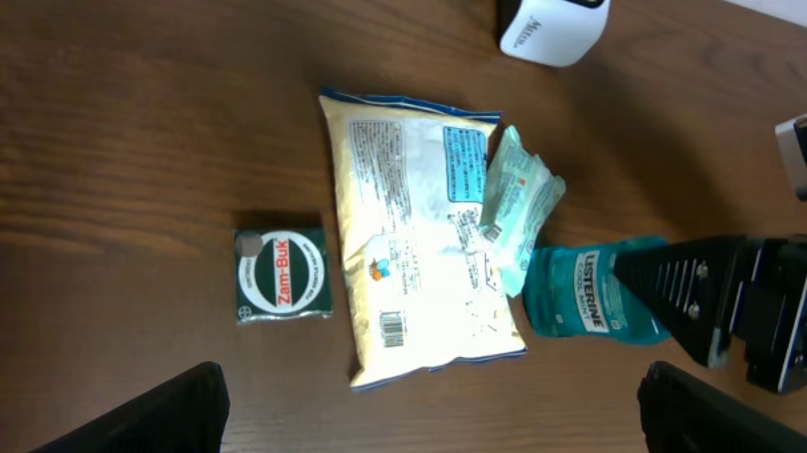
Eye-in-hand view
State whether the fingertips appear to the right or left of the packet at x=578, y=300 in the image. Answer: left
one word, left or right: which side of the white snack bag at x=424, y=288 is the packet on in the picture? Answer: right
